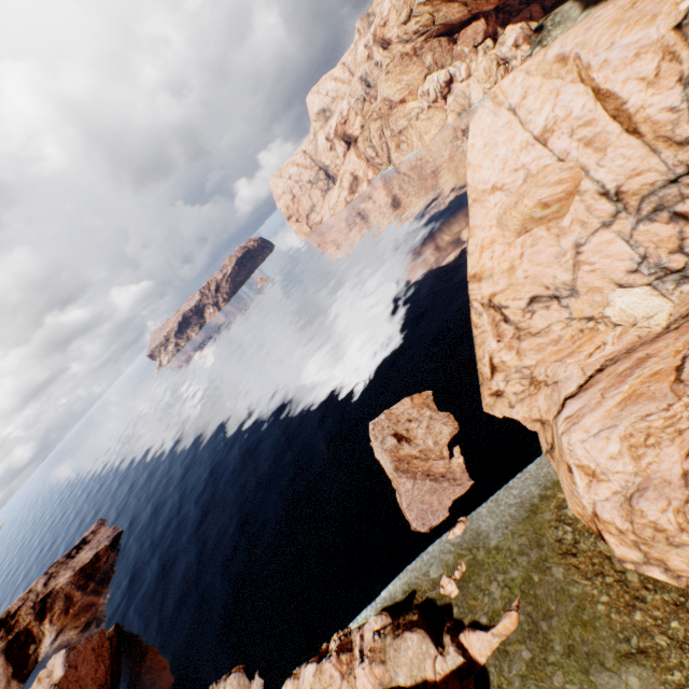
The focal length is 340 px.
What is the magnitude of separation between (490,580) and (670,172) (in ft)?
81.8

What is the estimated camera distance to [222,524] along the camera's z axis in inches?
1923

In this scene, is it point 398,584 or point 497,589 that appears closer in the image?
point 497,589

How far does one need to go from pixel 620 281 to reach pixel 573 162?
8274 mm

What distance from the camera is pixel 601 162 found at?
67.4ft

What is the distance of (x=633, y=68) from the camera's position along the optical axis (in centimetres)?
1664

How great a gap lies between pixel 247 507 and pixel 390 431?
25.3 meters

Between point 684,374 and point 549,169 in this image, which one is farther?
point 549,169

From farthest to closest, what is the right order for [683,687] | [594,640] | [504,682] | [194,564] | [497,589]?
[194,564] > [497,589] > [504,682] > [594,640] > [683,687]

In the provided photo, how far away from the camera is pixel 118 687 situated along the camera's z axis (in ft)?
135

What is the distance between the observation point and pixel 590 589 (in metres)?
17.1

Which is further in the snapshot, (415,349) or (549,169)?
(415,349)

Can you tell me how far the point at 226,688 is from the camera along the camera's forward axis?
2931cm

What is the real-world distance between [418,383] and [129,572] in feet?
196

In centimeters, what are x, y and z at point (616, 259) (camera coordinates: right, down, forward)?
(1749, -544, 2217)

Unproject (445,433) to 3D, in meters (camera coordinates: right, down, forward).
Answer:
(9.47, 8.35, 32.41)

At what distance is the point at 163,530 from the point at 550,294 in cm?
6923

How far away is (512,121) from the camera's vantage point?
24234 millimetres

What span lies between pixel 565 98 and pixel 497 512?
2728 cm

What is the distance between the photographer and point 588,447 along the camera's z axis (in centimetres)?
1827

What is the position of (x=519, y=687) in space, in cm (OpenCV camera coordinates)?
(829, 1625, 1633)

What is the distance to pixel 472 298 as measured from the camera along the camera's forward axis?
3278 cm

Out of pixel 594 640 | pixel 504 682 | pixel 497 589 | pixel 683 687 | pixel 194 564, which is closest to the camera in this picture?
pixel 683 687
